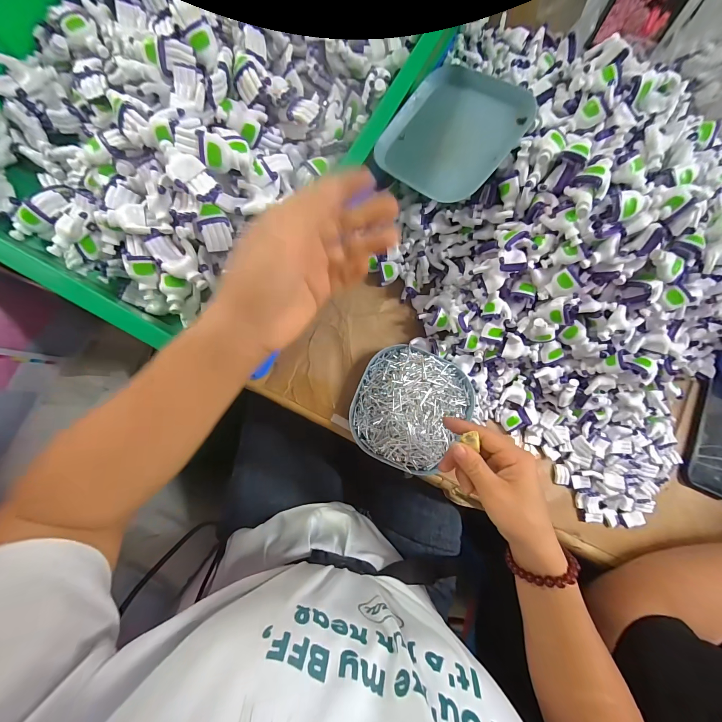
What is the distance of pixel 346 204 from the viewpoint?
0.677 ft

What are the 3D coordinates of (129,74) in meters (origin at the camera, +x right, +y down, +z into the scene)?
(-0.202, -0.250, 0.267)

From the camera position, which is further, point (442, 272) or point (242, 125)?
point (442, 272)

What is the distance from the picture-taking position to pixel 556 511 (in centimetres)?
41.4

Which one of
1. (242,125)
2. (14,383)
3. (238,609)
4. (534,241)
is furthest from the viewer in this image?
(14,383)

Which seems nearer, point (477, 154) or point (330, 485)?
point (477, 154)

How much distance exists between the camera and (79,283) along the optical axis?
0.967 feet

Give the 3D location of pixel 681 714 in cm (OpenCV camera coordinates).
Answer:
(29.9, 33.0, 28.6)

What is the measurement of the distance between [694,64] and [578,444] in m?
0.52

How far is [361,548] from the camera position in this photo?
0.37 meters

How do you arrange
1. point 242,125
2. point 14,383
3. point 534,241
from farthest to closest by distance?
point 14,383, point 534,241, point 242,125

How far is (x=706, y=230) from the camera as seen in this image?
0.32 meters

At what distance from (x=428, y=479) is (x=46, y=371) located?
0.54m

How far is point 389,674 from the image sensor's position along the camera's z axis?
192 mm

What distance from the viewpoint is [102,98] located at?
0.28 metres

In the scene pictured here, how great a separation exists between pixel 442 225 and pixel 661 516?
49.4cm

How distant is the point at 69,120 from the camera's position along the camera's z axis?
0.979ft

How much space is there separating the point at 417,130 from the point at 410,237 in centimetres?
12.2

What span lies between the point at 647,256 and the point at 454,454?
0.28m

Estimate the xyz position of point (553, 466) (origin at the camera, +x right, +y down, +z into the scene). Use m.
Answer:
(0.260, 0.143, 0.416)

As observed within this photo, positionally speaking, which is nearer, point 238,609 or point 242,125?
point 238,609

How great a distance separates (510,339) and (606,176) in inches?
6.85

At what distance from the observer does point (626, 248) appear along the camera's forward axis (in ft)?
1.00
